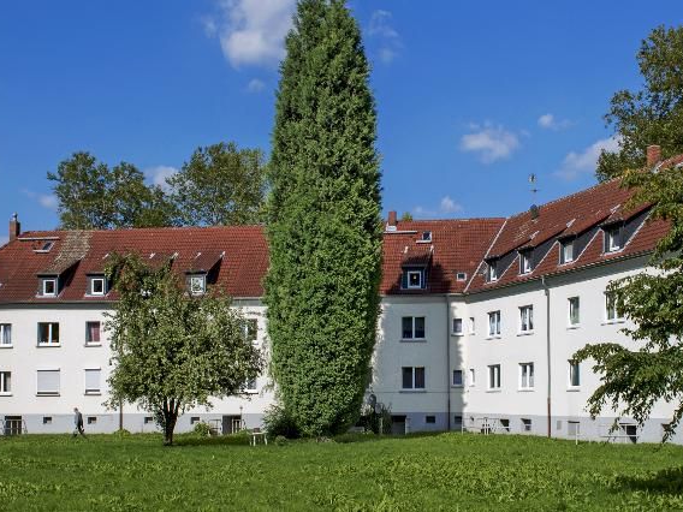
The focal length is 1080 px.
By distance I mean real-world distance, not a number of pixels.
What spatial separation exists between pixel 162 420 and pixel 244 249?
16.4m

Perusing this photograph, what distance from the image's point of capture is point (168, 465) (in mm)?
24193

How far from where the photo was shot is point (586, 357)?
51.5 feet

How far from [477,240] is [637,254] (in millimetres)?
17938

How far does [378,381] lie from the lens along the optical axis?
47903 mm

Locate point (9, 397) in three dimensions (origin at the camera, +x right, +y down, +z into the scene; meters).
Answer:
(-15.23, 6.49, 50.77)

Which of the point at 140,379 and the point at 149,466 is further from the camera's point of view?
the point at 140,379

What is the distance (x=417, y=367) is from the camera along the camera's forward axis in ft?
157

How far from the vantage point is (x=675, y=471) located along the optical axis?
20.1 meters

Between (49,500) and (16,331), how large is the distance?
116 feet

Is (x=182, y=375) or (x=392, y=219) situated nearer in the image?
(x=182, y=375)

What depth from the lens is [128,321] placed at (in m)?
35.3

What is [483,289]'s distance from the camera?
4520 cm

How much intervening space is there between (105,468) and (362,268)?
14.8 metres

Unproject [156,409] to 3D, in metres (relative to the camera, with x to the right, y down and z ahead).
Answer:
(-6.06, 5.05, 36.07)

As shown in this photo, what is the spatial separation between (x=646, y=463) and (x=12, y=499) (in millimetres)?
13514

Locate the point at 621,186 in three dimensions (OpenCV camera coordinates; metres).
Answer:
(4.11, -1.02, 15.67)

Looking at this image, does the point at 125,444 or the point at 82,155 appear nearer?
the point at 125,444

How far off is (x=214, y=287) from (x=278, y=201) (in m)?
3.81

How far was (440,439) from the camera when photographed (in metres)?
37.1

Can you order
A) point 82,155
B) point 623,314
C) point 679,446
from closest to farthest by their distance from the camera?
point 623,314, point 679,446, point 82,155

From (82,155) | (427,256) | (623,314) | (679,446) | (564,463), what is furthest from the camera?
(82,155)

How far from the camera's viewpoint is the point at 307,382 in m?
35.9
